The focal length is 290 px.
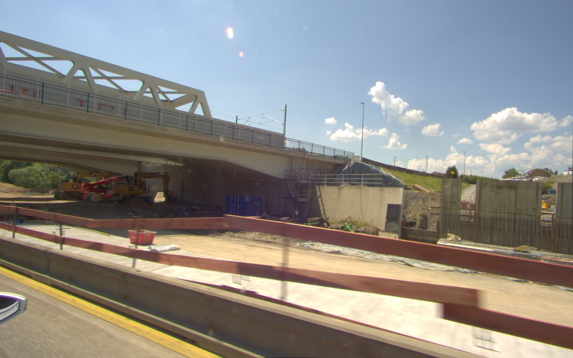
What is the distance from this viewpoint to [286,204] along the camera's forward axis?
35.0 meters

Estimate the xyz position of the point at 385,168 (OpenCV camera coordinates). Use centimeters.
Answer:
(1622, -257, 4842)

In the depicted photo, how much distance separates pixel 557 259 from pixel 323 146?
24.4 m

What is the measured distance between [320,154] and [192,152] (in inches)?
658

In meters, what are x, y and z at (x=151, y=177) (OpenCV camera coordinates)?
(-18.48, -0.90, 39.99)

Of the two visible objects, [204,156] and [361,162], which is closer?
[204,156]

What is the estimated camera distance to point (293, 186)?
106 feet

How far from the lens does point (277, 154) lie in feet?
107

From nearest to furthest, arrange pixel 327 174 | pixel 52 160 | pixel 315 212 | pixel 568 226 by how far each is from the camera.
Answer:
pixel 568 226 → pixel 315 212 → pixel 327 174 → pixel 52 160

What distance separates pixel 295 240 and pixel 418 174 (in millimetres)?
46747

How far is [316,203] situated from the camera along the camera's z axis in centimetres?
3245

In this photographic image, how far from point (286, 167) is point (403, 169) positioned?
28.6 m

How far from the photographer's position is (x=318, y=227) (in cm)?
2774

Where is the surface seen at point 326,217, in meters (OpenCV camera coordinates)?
(4.16, 3.33, 31.05)

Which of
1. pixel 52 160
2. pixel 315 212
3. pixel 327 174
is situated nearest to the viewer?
pixel 315 212

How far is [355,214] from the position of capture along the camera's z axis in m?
28.5

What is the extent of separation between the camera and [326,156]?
37776 millimetres

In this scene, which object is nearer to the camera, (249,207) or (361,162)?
(249,207)

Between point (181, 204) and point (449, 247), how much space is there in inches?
1310

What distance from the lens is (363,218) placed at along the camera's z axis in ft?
91.2

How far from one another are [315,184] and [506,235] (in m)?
20.4

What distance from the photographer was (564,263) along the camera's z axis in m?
18.5

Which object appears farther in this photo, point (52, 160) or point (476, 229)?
point (52, 160)
